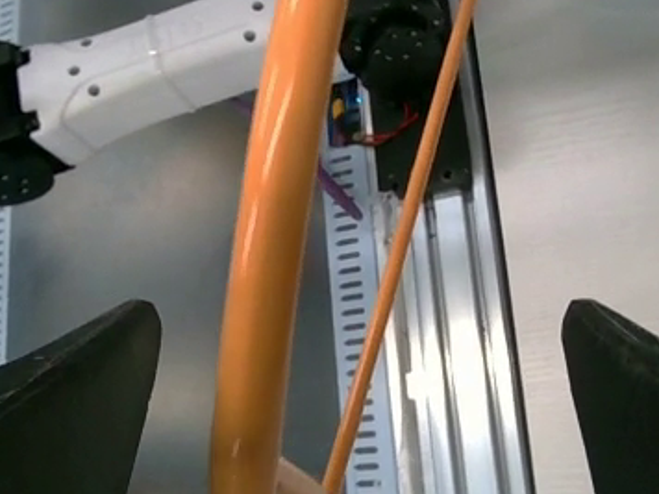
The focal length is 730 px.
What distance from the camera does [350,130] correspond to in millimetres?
565

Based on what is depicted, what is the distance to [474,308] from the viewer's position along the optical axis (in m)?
0.500

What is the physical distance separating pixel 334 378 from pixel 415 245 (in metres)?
0.116

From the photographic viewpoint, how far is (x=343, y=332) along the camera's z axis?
0.543 metres

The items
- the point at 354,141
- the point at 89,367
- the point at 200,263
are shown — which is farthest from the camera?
the point at 200,263

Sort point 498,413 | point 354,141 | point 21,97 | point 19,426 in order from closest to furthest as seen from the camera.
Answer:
point 19,426
point 21,97
point 498,413
point 354,141

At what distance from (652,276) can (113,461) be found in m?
0.407

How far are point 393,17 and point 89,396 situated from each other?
0.352 metres

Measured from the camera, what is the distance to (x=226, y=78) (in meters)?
0.447

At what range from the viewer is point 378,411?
521 millimetres

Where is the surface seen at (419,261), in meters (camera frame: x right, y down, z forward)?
(0.066, 0.011, 0.524)

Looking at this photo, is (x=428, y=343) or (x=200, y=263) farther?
(x=200, y=263)

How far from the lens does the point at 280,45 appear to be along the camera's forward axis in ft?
0.316

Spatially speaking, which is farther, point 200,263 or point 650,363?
point 200,263

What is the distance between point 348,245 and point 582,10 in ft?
0.792

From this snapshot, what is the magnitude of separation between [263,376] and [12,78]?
399 millimetres

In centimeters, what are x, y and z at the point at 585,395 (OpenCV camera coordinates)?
(4.8, 2.8, 13.4)

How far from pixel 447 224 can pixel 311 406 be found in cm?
16.8

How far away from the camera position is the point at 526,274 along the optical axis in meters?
0.490

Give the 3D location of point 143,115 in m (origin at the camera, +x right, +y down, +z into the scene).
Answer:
(-0.114, -0.081, 0.453)

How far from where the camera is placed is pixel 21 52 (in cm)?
43.7

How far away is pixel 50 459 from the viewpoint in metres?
0.103
